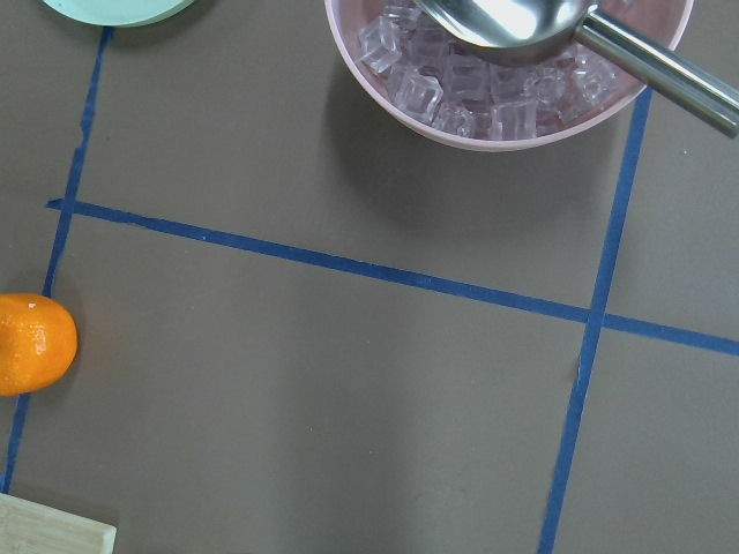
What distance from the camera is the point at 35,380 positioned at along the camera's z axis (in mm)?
372

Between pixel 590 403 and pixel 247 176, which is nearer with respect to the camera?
pixel 590 403

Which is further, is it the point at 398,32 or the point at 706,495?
the point at 706,495

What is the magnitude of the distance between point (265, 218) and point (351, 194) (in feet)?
0.222

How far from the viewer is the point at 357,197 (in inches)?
15.44

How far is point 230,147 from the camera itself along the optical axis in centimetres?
40.3

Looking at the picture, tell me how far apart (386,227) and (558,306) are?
0.134 m

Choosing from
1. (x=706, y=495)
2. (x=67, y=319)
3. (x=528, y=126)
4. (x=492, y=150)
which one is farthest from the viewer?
(x=67, y=319)

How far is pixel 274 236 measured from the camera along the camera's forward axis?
0.398m

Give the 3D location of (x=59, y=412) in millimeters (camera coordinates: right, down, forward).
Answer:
(-240, 107, 411)

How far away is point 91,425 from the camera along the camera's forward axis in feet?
1.340

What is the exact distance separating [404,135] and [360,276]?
0.108 meters

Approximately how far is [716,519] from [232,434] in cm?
34.4

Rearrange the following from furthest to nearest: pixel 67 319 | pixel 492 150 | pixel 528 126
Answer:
pixel 67 319, pixel 528 126, pixel 492 150

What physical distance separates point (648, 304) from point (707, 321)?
0.041 meters

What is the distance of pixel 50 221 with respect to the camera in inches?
16.41

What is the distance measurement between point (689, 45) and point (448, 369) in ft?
0.931

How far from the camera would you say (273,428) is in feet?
1.293

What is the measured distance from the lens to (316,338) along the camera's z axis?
1.287 feet

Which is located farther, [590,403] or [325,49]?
[325,49]

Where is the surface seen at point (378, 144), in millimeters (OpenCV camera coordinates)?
(6, -96, 392)

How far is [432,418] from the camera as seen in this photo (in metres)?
0.382

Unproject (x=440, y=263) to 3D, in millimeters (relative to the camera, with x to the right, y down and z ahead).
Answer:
(51, -8, 385)
